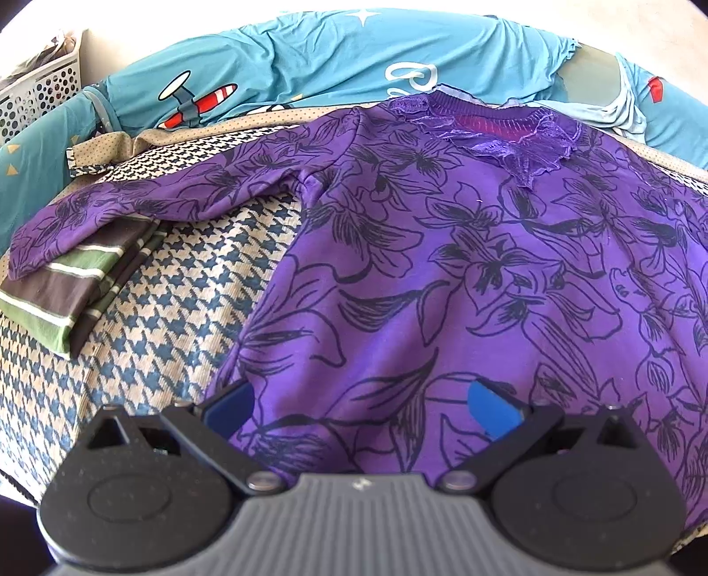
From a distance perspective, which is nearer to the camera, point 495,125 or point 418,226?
point 418,226

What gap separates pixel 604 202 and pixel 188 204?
40.5 centimetres

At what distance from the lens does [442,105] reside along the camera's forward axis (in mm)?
377

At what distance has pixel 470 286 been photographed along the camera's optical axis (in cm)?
21.0

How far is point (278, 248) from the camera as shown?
253 mm

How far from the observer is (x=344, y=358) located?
0.174m

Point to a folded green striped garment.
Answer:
[67, 293]

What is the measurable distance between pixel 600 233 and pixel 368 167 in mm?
225

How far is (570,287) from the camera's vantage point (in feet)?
0.647

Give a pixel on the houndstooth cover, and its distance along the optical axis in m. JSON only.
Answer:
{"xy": [146, 328], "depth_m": 0.198}

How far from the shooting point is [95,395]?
16.3cm

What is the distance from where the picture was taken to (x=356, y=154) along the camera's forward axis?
12.12 inches

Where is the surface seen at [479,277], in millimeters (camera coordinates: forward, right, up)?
(216, 80, 19)

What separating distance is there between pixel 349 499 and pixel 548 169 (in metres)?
0.364

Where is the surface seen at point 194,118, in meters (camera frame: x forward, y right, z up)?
(0.431, -0.278, 0.307)

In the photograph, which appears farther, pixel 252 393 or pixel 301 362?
pixel 301 362

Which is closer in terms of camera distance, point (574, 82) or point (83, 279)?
point (83, 279)

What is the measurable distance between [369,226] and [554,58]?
0.439 metres

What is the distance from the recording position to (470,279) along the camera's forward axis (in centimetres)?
21.3
